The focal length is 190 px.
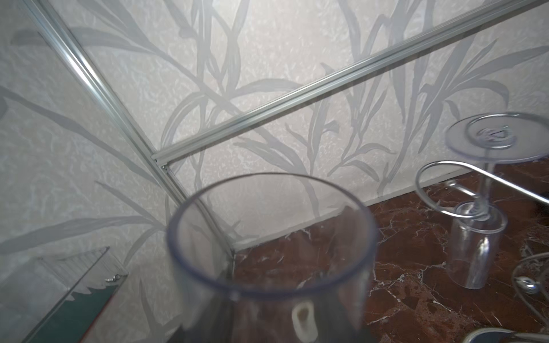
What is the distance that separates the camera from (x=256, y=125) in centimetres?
53.4

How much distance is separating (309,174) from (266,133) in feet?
0.605

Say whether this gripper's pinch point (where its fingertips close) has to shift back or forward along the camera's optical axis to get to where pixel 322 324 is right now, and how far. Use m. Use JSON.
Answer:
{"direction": "back", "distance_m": 0.021}

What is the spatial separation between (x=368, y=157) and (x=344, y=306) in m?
0.500

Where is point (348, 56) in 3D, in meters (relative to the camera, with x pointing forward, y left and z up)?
(0.466, -0.180, 0.259)

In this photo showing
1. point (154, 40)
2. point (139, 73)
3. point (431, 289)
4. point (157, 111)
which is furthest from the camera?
point (157, 111)

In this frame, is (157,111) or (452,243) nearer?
(452,243)

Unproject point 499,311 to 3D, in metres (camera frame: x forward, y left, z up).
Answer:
(0.335, -0.394, -0.230)

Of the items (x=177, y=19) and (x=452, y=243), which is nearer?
(x=452, y=243)

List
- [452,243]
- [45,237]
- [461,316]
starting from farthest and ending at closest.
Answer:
[461,316], [45,237], [452,243]

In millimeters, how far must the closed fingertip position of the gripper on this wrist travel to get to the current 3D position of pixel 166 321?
516

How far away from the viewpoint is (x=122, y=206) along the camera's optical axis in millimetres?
440

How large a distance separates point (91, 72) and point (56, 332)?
18.59 inches

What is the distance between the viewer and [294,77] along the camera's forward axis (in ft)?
1.579

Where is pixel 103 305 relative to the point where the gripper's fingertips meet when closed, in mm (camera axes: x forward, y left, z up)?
(155, 219, -112)

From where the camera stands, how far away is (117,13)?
40.9 centimetres

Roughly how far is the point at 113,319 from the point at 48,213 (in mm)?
209

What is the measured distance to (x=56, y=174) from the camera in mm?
344

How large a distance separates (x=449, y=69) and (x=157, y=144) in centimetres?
79.6

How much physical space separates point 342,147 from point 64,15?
2.333 feet

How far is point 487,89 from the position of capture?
0.513 m

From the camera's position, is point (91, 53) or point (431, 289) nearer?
point (431, 289)

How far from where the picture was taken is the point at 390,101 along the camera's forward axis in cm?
51.9

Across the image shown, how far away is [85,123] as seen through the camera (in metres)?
0.420

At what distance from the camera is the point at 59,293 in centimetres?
29.6

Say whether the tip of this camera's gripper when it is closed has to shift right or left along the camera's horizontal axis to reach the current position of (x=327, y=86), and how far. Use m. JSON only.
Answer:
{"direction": "right", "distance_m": 0.130}

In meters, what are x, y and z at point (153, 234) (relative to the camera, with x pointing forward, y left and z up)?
(0.495, 0.309, -0.153)
